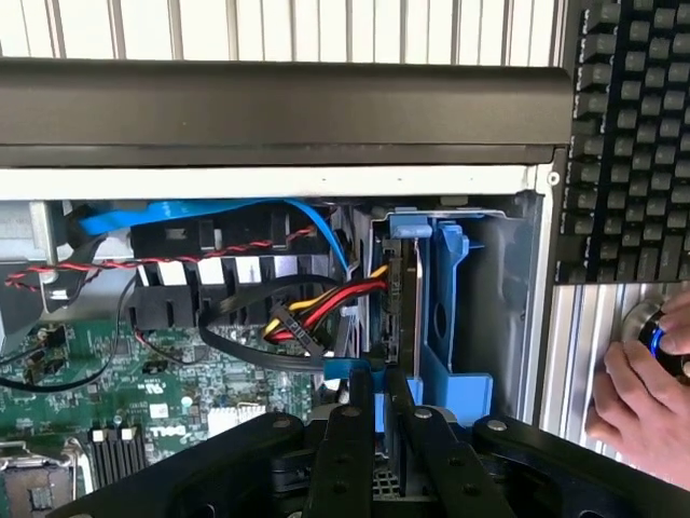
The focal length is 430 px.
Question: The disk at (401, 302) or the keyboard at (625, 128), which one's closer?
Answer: The disk.

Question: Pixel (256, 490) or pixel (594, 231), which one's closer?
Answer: Pixel (256, 490).

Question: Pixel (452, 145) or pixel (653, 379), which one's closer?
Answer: Pixel (452, 145).

